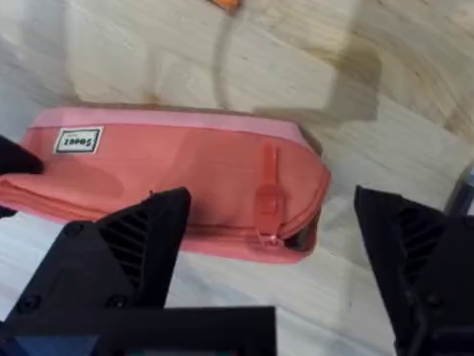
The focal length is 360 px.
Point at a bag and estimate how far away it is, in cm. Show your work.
Pixel: (119, 154)
Opposite edges: (36, 156), (321, 199)
Apparent size = √((321 - 36)² + (199 - 156)²) = 288 px
Actual size ≈ 20.1 cm
Distance from the camera = focal length · actual size / apparent size = 360 · 20.1 / 288 = 25.1 cm
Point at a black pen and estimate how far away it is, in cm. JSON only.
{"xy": [466, 188], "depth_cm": 26.2}
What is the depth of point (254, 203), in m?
0.218
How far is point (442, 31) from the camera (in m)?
0.226
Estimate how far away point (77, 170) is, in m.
0.237
